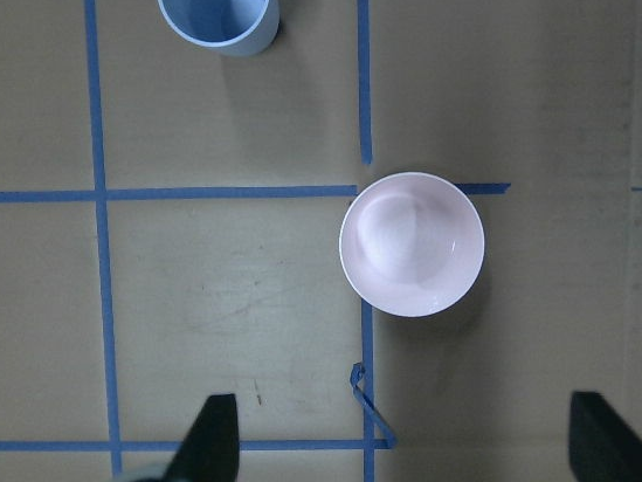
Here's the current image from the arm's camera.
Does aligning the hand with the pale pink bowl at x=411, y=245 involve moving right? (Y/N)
Y.
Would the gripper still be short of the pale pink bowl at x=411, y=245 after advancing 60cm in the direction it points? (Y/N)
N.
